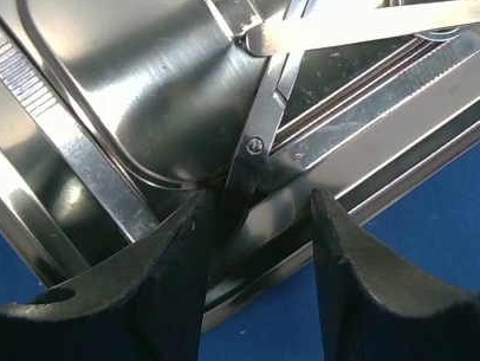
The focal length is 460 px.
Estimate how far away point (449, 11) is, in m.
0.152
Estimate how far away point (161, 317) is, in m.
0.080
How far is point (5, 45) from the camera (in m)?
0.140
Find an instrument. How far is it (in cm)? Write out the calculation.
Pixel: (6, 58)
Edge pixels: (11, 92), (38, 71)
Size in pixels = sqrt((38 - 11)**2 + (92 - 71)**2) = 34 px
True size ~ 1.0 cm
Depth = focal length * true size / size in pixels = 460 * 1.0 / 34 = 13.5 cm
